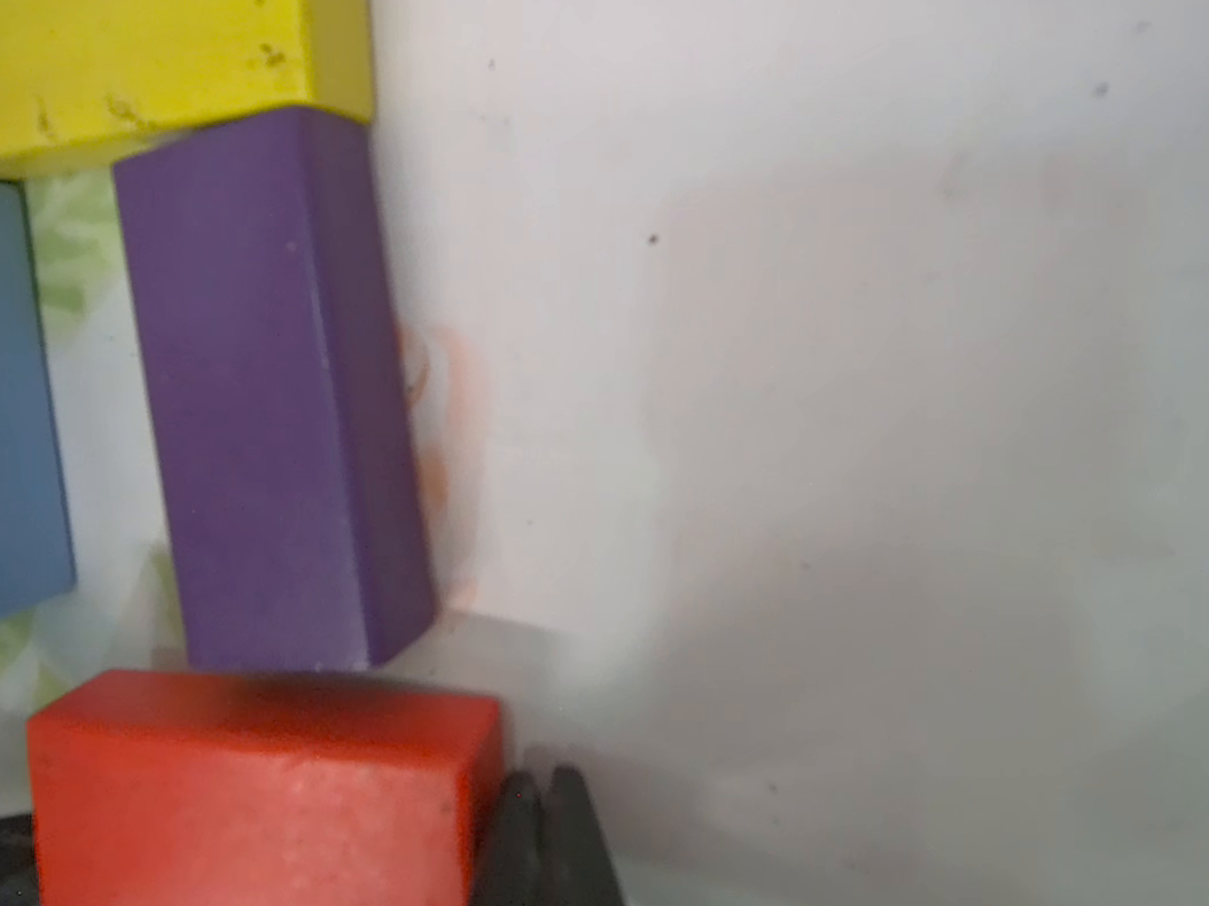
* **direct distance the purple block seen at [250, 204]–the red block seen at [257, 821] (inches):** 2.7
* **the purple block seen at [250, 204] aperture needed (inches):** 1.3
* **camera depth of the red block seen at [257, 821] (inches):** 3.6
